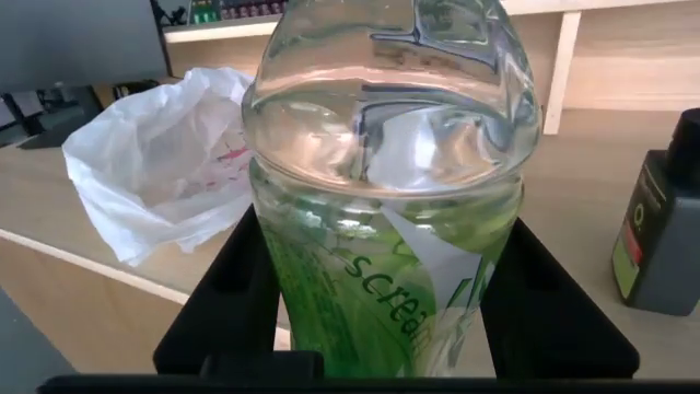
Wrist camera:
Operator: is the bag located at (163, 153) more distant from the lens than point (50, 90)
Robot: no
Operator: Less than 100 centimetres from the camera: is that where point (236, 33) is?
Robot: yes
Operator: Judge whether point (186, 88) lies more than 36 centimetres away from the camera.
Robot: yes
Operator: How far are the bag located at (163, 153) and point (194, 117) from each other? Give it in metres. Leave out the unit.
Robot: 0.075
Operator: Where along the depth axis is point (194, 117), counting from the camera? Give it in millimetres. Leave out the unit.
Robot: 531
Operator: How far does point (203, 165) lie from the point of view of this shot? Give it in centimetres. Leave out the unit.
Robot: 56.4
